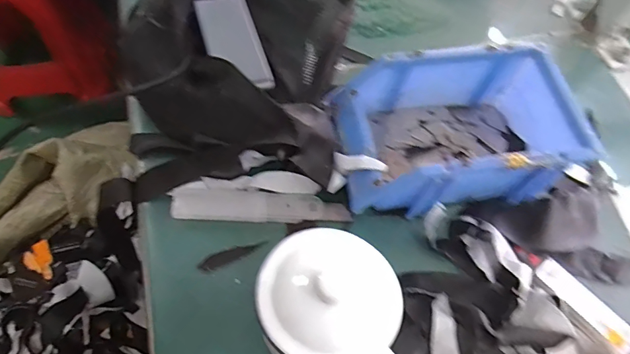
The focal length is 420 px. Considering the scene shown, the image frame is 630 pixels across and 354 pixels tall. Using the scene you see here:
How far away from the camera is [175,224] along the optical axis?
0.35 m

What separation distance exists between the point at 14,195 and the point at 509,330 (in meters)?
0.81

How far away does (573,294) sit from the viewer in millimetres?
351

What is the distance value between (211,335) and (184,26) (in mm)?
279

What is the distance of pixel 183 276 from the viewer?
32.7 centimetres

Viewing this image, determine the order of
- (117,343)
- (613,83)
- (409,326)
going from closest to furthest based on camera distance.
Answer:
(409,326), (613,83), (117,343)

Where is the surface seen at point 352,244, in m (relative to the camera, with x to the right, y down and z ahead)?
(0.022, 0.042, 0.265)

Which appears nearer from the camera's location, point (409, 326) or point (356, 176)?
point (409, 326)

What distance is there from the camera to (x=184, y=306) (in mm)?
315

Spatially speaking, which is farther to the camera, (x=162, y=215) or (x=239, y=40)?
(x=239, y=40)

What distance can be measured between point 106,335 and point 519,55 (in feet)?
2.18

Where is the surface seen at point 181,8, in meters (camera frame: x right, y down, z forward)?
(-0.128, -0.160, 0.404)

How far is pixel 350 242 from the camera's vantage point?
266 millimetres

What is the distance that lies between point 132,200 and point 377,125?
23.5 centimetres

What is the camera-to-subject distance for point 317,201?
1.214 ft

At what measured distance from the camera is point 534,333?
12.71 inches

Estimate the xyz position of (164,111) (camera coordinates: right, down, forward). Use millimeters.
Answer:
(-135, -58, 370)

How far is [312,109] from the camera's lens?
1.204 ft

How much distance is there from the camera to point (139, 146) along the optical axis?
1.267ft

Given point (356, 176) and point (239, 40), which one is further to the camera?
point (239, 40)

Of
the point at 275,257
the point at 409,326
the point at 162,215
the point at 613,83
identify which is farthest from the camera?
the point at 613,83

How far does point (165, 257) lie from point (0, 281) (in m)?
0.56

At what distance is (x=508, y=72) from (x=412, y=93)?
3.29 inches
